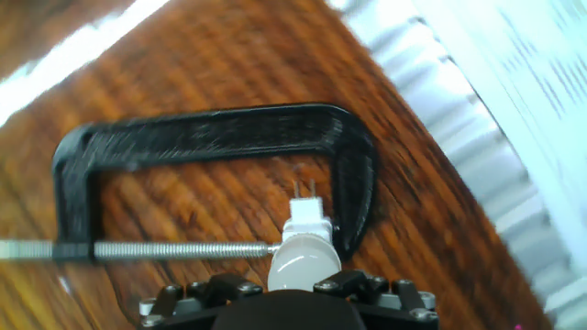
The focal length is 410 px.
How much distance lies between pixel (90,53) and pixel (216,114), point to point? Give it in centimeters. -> Around 13.4 cm, point to point.
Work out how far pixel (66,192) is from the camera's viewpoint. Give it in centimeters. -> 38.0 cm.
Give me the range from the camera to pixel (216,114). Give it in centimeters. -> Depth: 36.5 cm.
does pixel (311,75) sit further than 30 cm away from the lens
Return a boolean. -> true
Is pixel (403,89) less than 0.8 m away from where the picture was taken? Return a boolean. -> true
